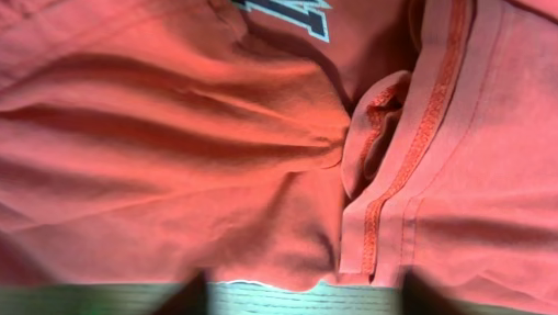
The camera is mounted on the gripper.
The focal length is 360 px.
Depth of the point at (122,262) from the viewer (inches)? Looks like 7.8 inches.
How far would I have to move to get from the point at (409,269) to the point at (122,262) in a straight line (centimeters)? Around 15.8 centimeters.
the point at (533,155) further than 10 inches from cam no
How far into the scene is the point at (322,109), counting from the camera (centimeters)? 15.3 centimeters.
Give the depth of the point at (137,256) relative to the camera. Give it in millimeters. Maybe 196 millimeters.
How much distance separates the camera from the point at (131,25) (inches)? It's about 5.6 inches away.
